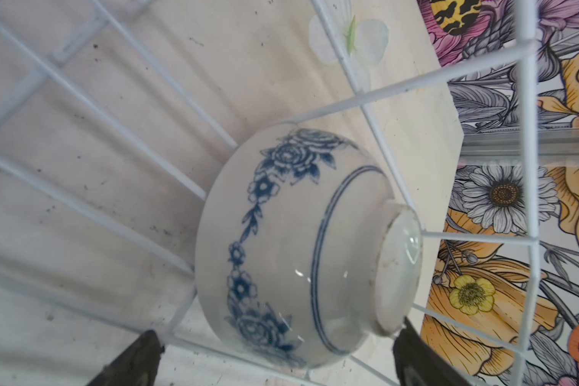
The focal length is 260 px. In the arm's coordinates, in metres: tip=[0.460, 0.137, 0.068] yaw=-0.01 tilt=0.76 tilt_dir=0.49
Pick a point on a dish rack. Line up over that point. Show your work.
Dish rack: at (7, 283)
Where the gripper would land: (273, 344)
Gap right in the image ≈ -0.072 m
Gap up in the image ≈ 0.023 m
Image right, in the arm's axes = (cos(yaw), sin(yaw)) = (cos(-0.01), sin(-0.01)) = (1.000, -0.010)
Image up, in the arm's axes = (-sin(yaw), cos(yaw)) = (0.010, 1.000)
Move = gap right × image right + gap up × image up = -0.072 × (1.000, -0.010) + 0.023 × (0.010, 1.000) = (-0.072, 0.024) m
Target = tip + move = (0.460, 0.137) + (-0.072, 0.024) = (0.388, 0.161) m
Length of the move = √((-0.072)² + 0.024²) = 0.076 m
Lined up already (within 0.02 m)? 0.076 ≥ 0.02, so no
